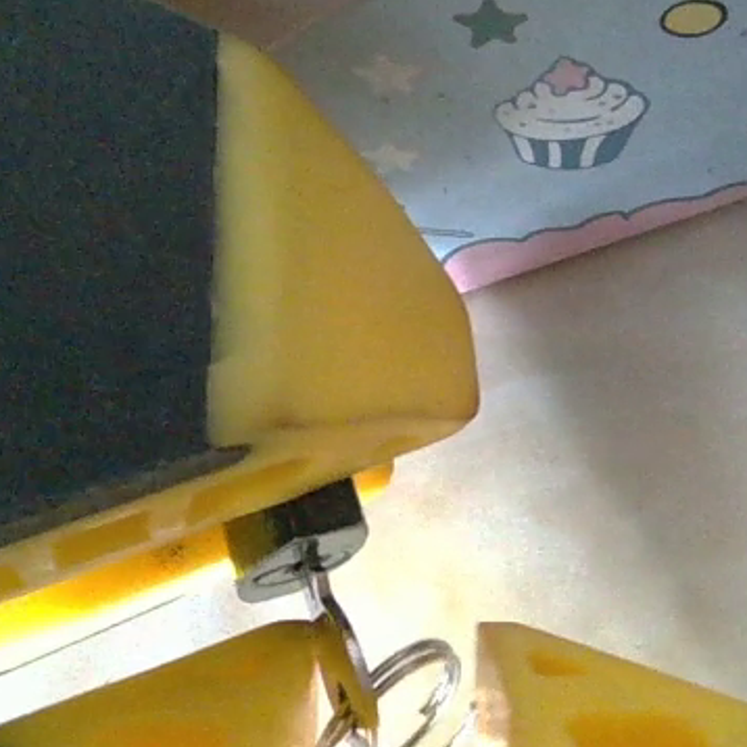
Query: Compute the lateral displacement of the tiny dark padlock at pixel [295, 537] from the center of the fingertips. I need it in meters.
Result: Left: 0.010 meters
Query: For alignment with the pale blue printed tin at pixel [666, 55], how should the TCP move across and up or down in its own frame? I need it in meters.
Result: Right: 0.028 meters; up: 0.064 meters
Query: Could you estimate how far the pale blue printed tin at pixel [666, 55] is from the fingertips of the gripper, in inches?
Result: 2.9 inches
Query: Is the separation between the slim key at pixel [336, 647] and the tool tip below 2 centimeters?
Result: Yes
